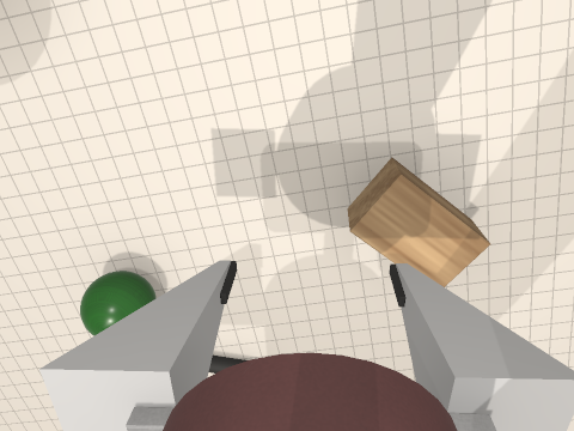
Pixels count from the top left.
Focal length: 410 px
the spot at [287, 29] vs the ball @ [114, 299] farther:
ball @ [114, 299]
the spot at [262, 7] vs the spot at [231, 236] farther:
spot at [231, 236]
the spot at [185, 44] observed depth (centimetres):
19.7
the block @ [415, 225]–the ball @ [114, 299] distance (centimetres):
16.0
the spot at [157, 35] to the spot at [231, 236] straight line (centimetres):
10.9
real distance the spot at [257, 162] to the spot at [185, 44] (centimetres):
6.5
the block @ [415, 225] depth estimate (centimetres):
19.0
